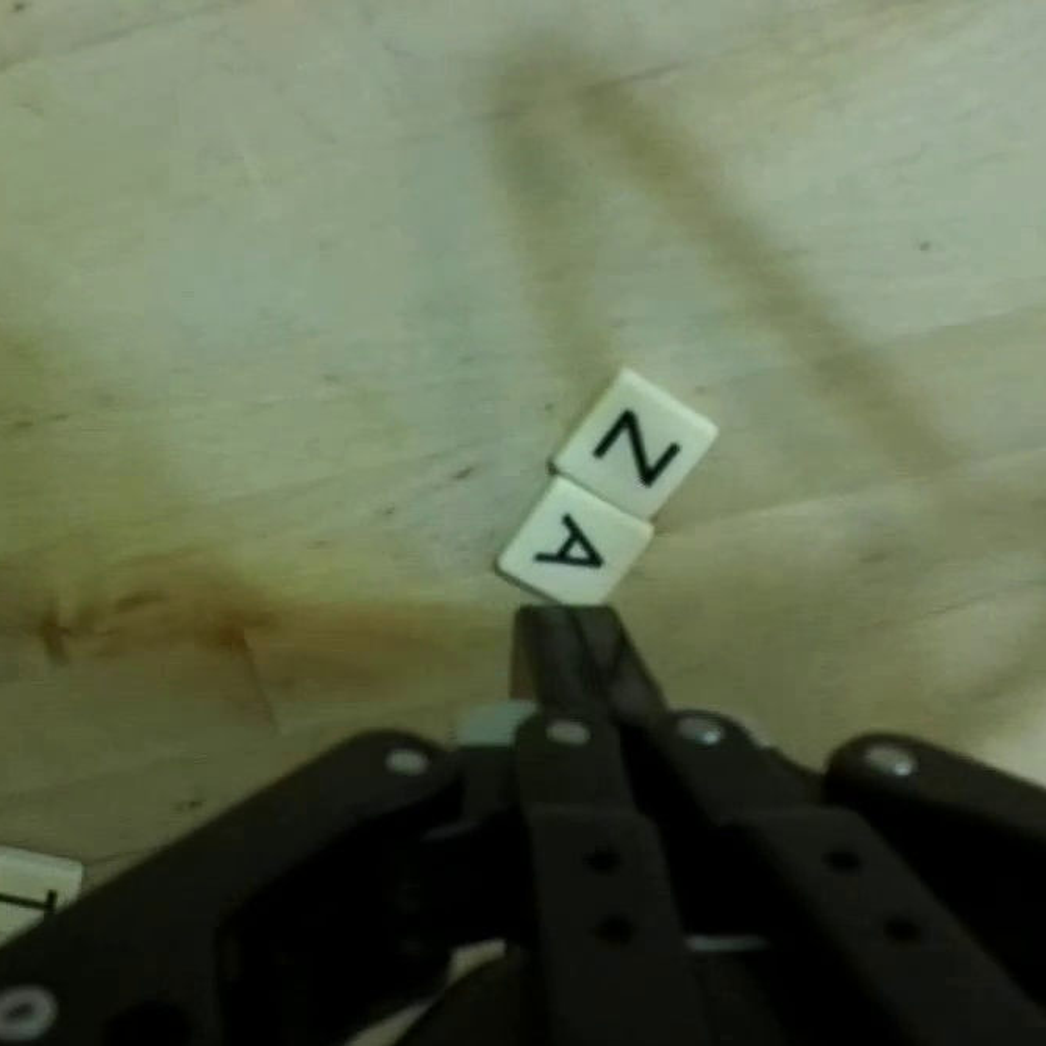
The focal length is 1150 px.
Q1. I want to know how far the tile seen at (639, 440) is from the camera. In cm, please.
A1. 18.0

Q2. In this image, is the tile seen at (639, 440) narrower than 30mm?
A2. yes

